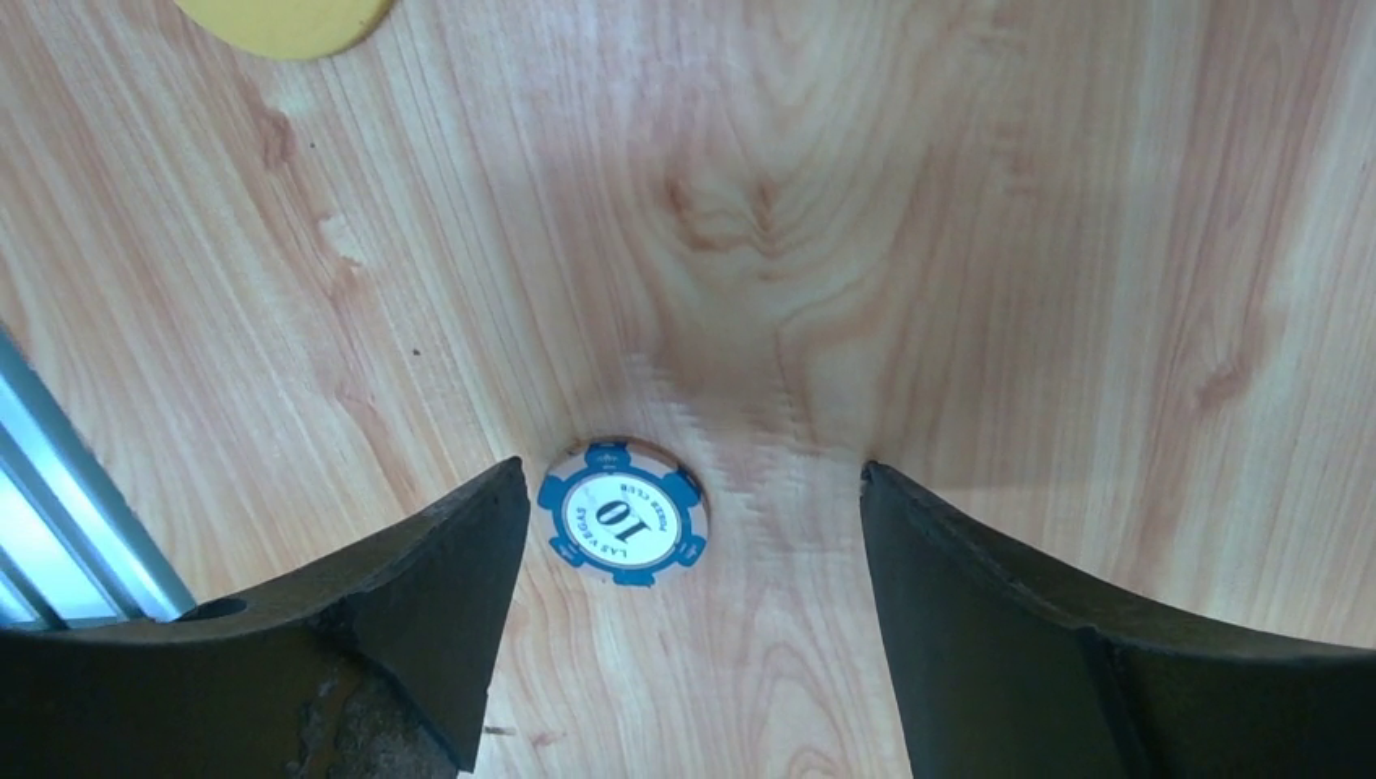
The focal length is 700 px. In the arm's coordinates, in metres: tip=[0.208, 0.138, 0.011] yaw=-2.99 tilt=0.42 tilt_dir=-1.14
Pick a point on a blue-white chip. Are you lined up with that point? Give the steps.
Blue-white chip: at (623, 512)
Where the gripper would land: (697, 464)
Gap right in the image ≈ -0.017 m
Gap up in the image ≈ -0.013 m
Image right, in the arm's axes = (cos(yaw), sin(yaw)) = (cos(-2.99), sin(-2.99)) = (-0.989, -0.151)
Image up, in the arm's axes = (-sin(yaw), cos(yaw)) = (0.151, -0.989)
Move = gap right × image right + gap up × image up = -0.017 × (-0.989, -0.151) + (-0.013) × (0.151, -0.989) = (0.015, 0.015) m
Goal = tip + move = (0.208, 0.138) + (0.015, 0.015) = (0.223, 0.153) m
Distance to move = √(0.015² + 0.015²) = 0.021 m
Lined up (within 0.02 m)? 0.021 ≥ 0.02, so no
